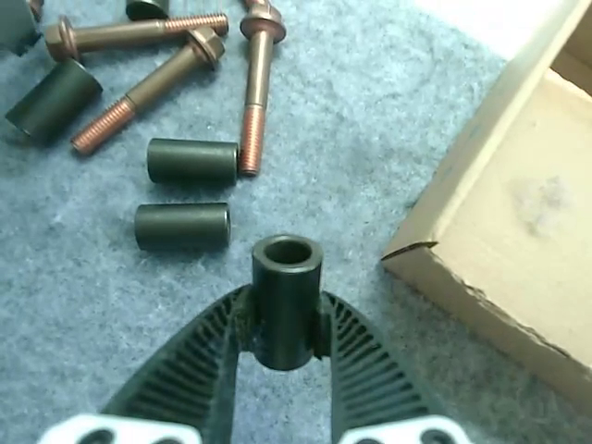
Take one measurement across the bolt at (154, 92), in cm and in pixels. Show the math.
Physical size ≈ 7.4 cm
Opposite edges: (86, 154), (217, 35)
Apparent size = √((217 − 86)² + (154 − 35)²) = 177 px
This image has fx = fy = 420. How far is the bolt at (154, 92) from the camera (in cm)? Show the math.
Depth = focal length × physical size ÷ apparent size = 420 × 7.4 ÷ 177 = 17.6 cm
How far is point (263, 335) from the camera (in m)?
0.117
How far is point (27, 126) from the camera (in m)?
0.160
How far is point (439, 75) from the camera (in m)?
0.204
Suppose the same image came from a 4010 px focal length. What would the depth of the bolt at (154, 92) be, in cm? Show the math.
Depth = focal length × physical size ÷ apparent size = 4010 × 7.4 ÷ 177 = 167.6 cm
